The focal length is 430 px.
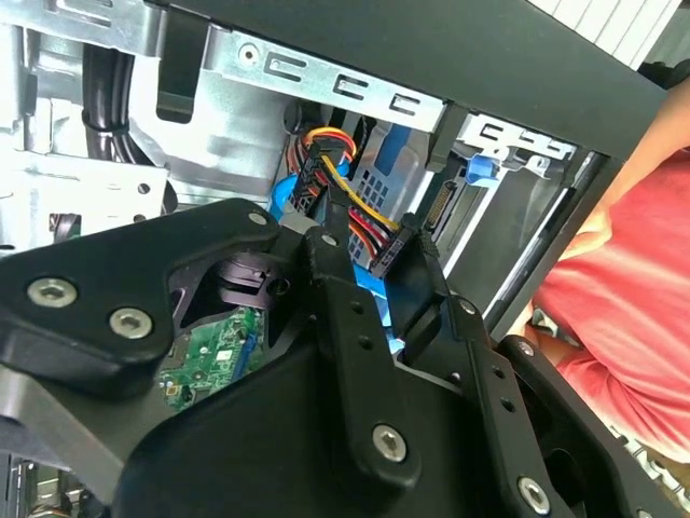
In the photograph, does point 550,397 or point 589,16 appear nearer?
point 550,397

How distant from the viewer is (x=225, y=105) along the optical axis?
28.0cm

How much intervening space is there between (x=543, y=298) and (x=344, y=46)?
76.1 cm

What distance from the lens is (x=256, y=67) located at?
11.1 centimetres

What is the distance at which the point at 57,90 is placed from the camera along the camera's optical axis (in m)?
0.18

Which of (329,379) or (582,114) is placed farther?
(582,114)

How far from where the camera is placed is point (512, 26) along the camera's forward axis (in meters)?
0.14

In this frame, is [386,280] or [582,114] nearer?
[386,280]

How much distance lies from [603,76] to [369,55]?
112 millimetres

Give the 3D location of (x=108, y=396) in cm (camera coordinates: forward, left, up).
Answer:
(6.3, 3.5, -2.1)

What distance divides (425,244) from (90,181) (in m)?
0.10

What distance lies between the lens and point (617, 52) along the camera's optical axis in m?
0.44

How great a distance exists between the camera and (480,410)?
0.08m

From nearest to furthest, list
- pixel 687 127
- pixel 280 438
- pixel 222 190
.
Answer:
pixel 280 438, pixel 222 190, pixel 687 127

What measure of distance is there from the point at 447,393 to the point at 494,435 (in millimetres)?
16

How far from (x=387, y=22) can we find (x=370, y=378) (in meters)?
0.10

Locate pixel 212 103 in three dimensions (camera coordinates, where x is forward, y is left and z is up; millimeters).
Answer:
(275, 84, 99)

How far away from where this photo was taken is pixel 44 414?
0.06 m

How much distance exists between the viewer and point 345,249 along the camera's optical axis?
11.6 cm

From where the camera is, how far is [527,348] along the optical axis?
11.6 centimetres

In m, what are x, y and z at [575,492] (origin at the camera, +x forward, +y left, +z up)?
(0.085, -0.047, -0.047)

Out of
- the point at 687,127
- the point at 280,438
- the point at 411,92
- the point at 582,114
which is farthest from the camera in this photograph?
the point at 687,127

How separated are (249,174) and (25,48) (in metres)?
0.22
